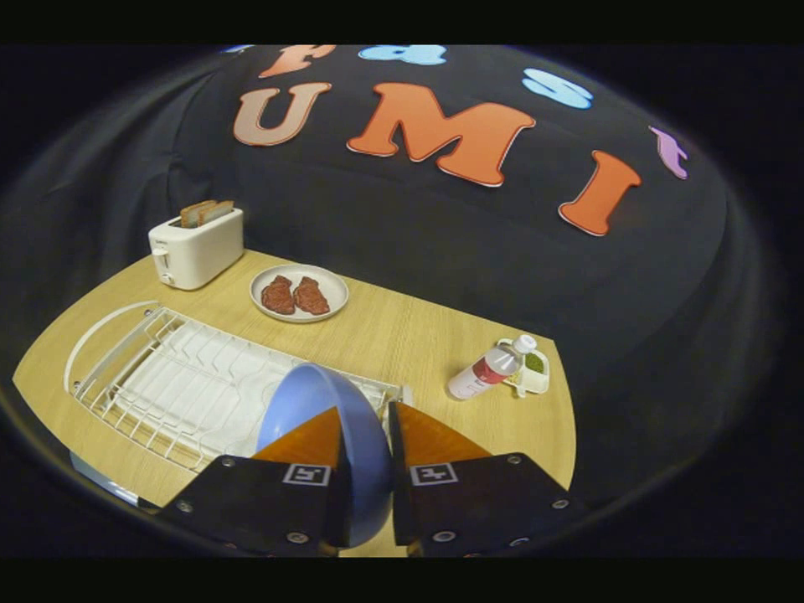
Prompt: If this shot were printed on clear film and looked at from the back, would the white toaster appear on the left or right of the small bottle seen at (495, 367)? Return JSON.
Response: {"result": "right"}

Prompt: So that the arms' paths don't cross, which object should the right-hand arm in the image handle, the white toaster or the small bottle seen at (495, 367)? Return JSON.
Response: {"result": "the small bottle"}

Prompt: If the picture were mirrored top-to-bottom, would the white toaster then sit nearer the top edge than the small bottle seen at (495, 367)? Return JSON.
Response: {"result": "no"}

